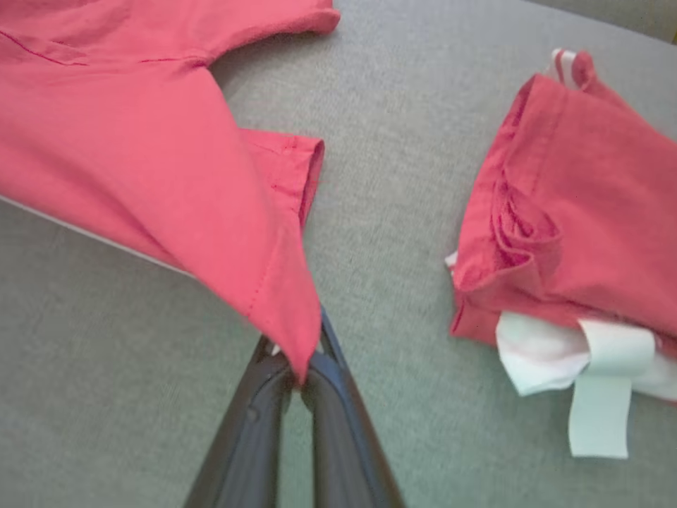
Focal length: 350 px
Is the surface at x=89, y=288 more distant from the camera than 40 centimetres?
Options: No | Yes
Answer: No
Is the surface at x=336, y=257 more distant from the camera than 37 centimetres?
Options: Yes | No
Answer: No
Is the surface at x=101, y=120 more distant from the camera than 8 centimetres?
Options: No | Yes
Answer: Yes
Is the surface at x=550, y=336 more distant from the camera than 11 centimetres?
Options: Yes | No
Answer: Yes
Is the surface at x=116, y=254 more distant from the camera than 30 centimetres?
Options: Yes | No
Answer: No
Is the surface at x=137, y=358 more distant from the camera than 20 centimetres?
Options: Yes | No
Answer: No
